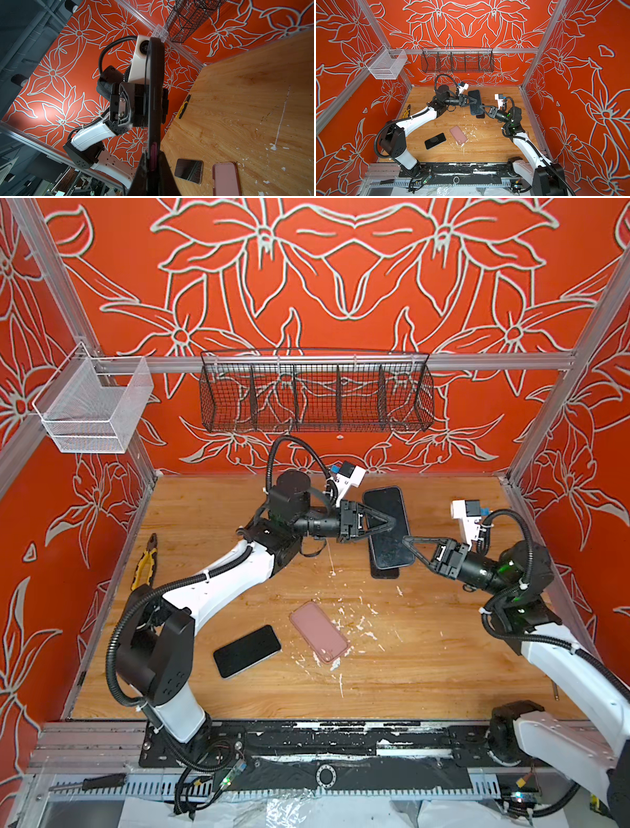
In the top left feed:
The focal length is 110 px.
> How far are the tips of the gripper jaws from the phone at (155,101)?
Around 49 mm, I'd say.
